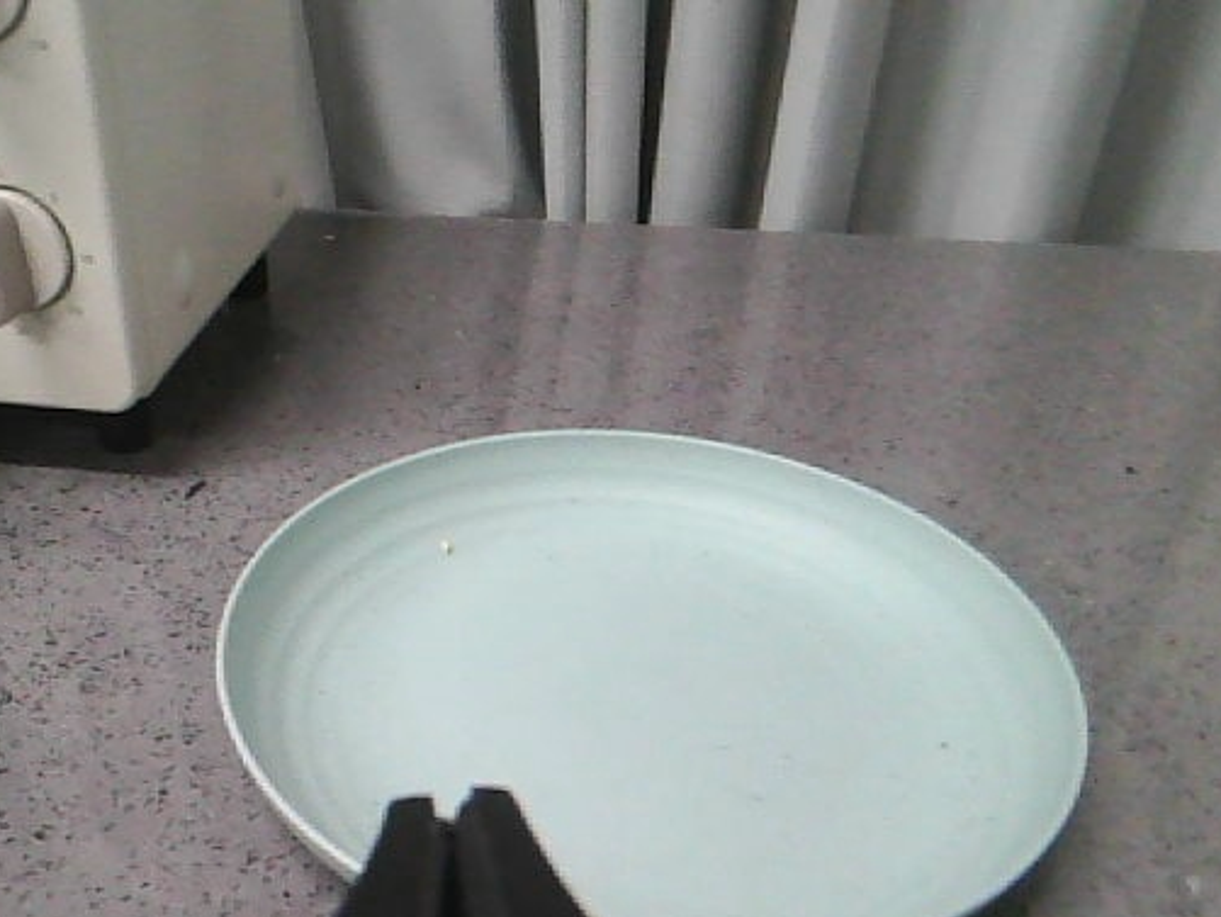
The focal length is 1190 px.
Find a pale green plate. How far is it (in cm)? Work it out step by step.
Position in the image: (781, 723)
Opposite edges: (259, 553), (1050, 841)
Size in the image = √((1050 − 259)² + (841 − 553)²) = 842 px
Physical size ≈ 19.4 cm
Distance from the camera = focal length × physical size ÷ size in the image = 1190 × 19.4 ÷ 842 = 27.4 cm
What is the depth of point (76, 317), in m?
0.359
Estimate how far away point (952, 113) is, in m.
0.600
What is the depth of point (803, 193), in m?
0.620
